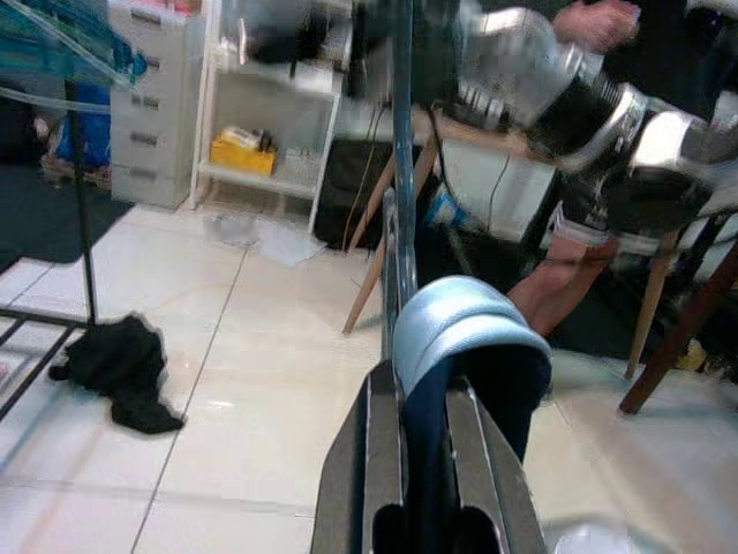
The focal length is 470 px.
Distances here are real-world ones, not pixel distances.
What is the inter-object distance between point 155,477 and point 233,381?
0.320 m

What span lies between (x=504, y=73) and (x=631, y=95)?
9.8 centimetres

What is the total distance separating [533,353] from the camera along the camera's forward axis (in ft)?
0.299

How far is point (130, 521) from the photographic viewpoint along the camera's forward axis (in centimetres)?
86.7

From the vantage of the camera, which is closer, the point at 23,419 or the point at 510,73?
the point at 510,73

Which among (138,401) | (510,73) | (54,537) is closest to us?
(510,73)

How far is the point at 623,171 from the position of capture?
13.51 inches

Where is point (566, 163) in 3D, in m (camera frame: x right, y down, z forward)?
(0.152, -0.090, 0.366)

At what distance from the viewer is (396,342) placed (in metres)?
0.090

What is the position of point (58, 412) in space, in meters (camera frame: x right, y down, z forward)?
(-0.679, 0.292, 1.000)

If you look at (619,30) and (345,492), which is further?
(619,30)

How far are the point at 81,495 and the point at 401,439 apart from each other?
3.444 ft

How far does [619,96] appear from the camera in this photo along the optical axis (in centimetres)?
33.4

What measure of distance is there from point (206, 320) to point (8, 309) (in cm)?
49.2

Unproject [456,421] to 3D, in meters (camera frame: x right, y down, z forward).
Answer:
(0.013, 0.023, 0.076)

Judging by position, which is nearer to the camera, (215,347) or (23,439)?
(23,439)

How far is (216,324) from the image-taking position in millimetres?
1400

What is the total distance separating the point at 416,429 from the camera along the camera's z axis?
0.249 feet

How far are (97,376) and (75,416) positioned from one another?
90 mm

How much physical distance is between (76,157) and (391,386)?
1.047 meters

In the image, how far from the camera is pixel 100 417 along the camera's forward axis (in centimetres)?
102.4

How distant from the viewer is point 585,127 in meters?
0.338

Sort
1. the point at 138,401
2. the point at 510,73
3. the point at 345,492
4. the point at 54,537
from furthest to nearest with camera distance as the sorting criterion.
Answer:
the point at 138,401 > the point at 54,537 > the point at 510,73 > the point at 345,492
